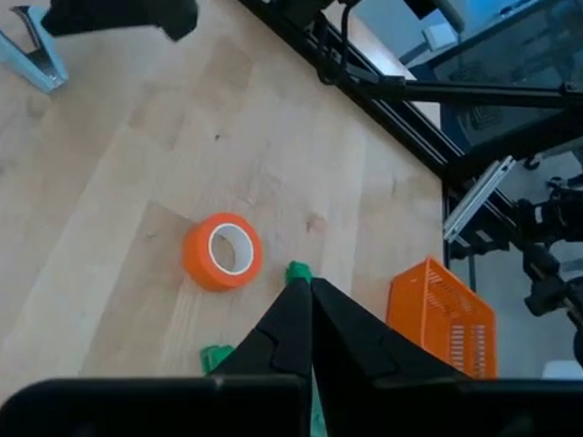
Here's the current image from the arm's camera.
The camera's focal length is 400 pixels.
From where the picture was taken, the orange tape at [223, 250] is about 33 cm away.
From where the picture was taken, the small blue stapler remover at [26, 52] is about 28 cm away.
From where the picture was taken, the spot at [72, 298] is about 25 cm away.
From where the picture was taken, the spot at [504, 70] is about 199 cm away.
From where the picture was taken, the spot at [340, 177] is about 49 cm away.
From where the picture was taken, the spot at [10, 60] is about 26 cm away.
